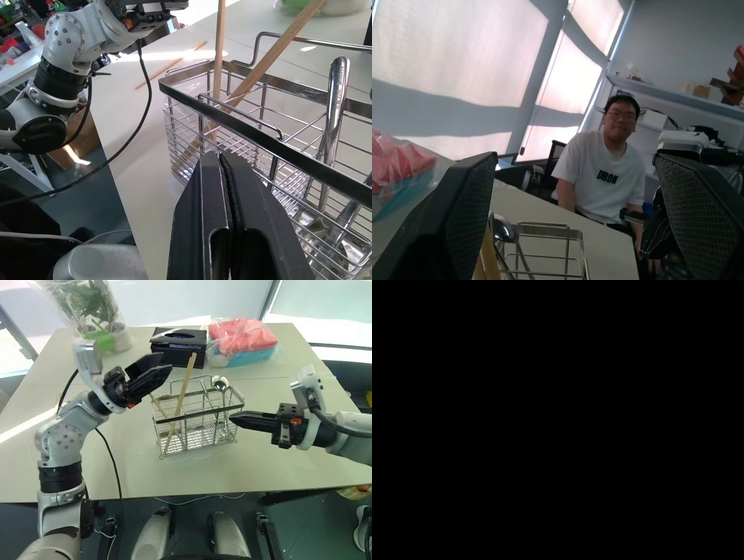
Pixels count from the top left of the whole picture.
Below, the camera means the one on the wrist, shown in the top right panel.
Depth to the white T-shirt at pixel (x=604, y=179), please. 125.4 centimetres
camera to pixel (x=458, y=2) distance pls 103.4 centimetres
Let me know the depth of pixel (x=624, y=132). 119.7 centimetres
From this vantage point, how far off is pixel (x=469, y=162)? 8.4 centimetres
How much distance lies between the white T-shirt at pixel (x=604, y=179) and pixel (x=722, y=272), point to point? 121.5 centimetres
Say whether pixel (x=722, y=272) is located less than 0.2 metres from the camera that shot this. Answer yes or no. yes
